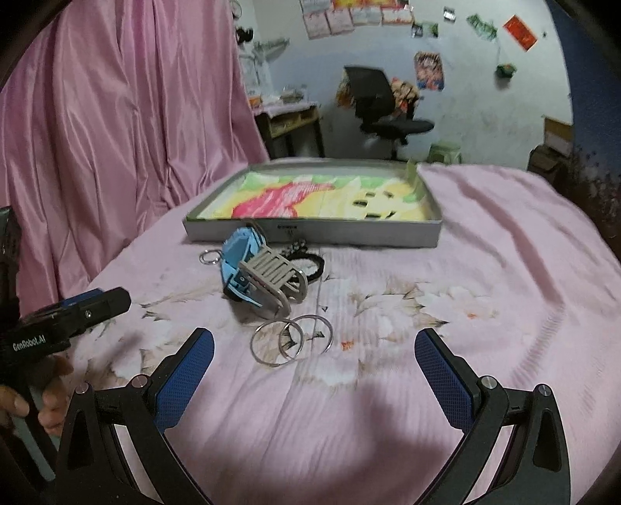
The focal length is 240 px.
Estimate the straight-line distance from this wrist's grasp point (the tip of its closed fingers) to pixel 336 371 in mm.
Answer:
41

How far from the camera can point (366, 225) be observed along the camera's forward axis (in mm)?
250

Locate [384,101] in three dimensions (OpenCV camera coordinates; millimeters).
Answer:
(532, -1180, 1408)

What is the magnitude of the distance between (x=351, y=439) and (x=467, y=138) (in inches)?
91.12

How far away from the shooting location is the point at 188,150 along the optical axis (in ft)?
2.718

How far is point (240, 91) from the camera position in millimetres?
868

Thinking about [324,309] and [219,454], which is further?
[324,309]

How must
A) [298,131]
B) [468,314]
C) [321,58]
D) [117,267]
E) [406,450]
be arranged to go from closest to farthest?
[406,450] < [468,314] < [117,267] < [321,58] < [298,131]

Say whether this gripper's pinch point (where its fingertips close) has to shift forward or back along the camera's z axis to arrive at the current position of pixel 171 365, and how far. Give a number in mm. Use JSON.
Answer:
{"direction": "back", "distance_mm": 57}

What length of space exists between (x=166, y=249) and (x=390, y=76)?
82.18 inches

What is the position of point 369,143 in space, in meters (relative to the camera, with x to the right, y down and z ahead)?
(0.501, -1.036, 1.873)

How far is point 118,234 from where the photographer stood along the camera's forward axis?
0.426 meters

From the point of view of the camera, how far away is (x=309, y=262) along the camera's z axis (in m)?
0.262

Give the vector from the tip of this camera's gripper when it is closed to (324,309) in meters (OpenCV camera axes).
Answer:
(0.009, 0.003, 0.070)

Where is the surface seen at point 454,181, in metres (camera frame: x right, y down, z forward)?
(0.287, -0.162, 0.399)

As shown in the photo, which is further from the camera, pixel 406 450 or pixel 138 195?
pixel 138 195

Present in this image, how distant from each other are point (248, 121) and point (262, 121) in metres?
0.064

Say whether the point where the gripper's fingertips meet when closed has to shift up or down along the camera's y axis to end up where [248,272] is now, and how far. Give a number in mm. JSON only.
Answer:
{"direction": "up", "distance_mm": 28}

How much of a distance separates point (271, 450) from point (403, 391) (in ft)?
0.287

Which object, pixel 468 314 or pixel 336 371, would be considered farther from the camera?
pixel 468 314

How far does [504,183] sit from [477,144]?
183.0 centimetres

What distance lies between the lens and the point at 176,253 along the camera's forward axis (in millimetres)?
299

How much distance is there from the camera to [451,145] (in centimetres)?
158.4

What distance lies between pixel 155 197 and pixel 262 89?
4.664 ft

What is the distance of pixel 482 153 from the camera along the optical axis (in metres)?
1.588

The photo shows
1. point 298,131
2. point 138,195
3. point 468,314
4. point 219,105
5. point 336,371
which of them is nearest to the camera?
point 336,371

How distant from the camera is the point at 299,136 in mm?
1976
